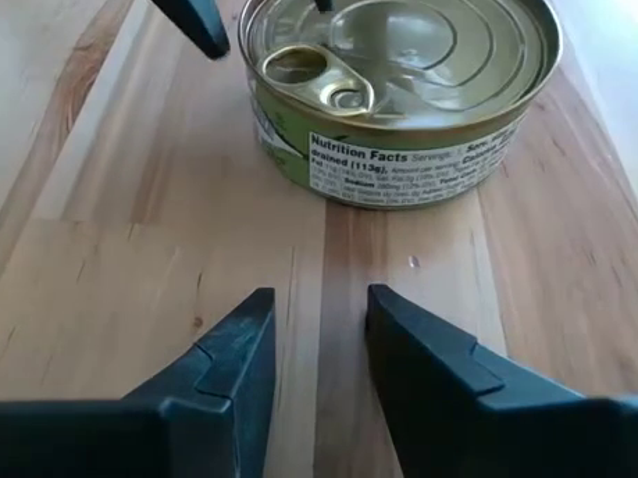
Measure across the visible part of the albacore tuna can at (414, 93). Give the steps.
Real size: about 6.9 cm
Endpoints: (252, 93), (537, 93)
Apparent size = 537 - 252 = 285 px
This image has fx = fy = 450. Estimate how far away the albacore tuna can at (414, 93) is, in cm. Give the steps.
Distance = focal length * real size / apparent size = 450 * 6.9 / 285 = 10.9 cm
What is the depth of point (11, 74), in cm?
17.2
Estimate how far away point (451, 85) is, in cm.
11.2
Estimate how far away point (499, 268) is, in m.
0.118
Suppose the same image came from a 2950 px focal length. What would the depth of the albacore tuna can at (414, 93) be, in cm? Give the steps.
Distance = focal length * real size / apparent size = 2950 * 6.9 / 285 = 71.4 cm
